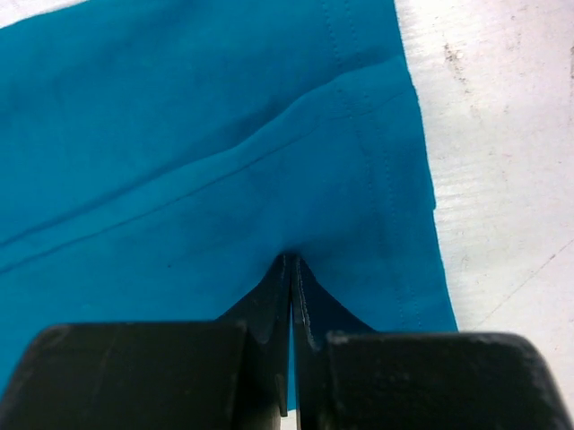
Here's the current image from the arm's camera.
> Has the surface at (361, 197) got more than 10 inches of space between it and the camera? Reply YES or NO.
NO
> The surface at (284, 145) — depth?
5.3 inches
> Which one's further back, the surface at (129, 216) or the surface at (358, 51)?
the surface at (129, 216)
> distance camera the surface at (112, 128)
5.3 inches
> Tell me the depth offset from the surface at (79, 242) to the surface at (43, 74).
-0.9 inches
